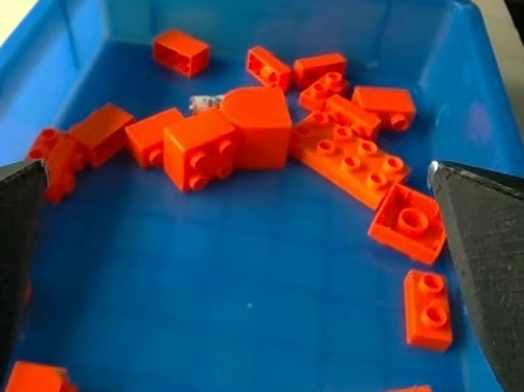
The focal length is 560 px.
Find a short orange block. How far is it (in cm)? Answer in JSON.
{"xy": [426, 304], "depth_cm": 22.0}
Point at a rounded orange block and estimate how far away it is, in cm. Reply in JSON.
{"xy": [257, 112], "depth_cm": 26.9}
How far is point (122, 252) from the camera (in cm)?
24.4
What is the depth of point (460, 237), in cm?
8.7
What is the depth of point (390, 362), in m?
0.212
